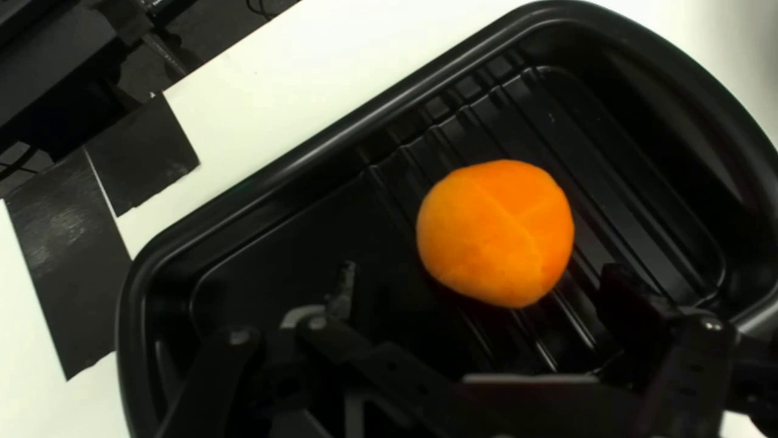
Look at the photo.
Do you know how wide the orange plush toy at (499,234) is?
56 millimetres.
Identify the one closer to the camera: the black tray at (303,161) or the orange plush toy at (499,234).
The orange plush toy.
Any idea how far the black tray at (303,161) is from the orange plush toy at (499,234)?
85 millimetres.
